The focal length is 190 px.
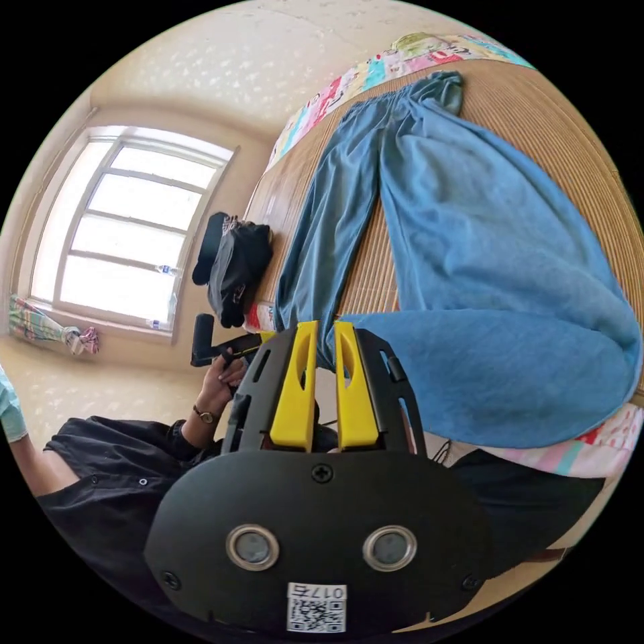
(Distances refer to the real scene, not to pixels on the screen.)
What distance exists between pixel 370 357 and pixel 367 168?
1.295 feet

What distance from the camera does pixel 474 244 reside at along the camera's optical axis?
156 millimetres

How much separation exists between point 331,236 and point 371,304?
0.178 m

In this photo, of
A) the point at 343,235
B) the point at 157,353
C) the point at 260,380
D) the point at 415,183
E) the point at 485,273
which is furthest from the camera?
the point at 157,353

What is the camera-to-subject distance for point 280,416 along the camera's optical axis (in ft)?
0.215

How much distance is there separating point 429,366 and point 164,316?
86.29 inches

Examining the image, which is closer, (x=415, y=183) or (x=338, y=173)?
(x=415, y=183)

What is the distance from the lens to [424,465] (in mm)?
43

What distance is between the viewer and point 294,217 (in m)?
0.547

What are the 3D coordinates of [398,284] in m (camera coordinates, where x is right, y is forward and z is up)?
(0.104, 0.240, 0.060)

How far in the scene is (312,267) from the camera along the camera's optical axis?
383 millimetres

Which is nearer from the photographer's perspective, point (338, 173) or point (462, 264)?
point (462, 264)

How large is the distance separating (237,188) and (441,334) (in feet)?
7.460

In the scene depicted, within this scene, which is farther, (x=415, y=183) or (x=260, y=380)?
(x=415, y=183)

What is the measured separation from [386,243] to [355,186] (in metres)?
0.156

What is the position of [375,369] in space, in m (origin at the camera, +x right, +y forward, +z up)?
(0.024, 0.084, -0.019)

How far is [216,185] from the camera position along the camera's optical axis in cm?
143.0

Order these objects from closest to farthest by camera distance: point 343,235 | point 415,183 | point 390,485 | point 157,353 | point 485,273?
point 390,485
point 485,273
point 415,183
point 343,235
point 157,353

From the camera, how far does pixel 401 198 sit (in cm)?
24.8

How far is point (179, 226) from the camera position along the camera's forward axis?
4.785 feet

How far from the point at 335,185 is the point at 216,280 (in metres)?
0.556

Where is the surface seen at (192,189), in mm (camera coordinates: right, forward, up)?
(-1430, 1413, 1514)

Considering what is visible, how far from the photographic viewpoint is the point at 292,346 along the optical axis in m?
0.098
